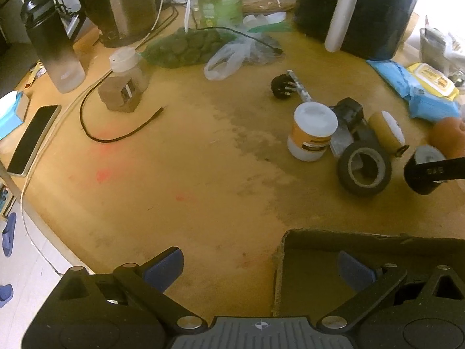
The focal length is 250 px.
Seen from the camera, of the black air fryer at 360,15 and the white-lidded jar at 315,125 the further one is the black air fryer.
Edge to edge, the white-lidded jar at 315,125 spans 4.7 cm.
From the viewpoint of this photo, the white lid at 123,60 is 28.5 cm away.
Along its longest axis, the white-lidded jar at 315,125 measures 7.7 cm.
